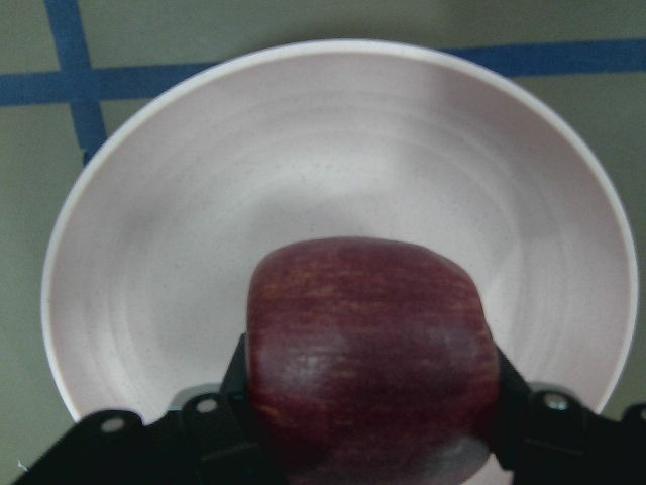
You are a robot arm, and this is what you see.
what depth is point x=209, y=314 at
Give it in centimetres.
The depth is 17.9 cm.
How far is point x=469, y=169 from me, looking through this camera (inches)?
Point x=469, y=169 sits about 6.2 in away.
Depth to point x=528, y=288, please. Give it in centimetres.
About 17.5 cm.
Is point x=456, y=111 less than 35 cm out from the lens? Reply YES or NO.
YES
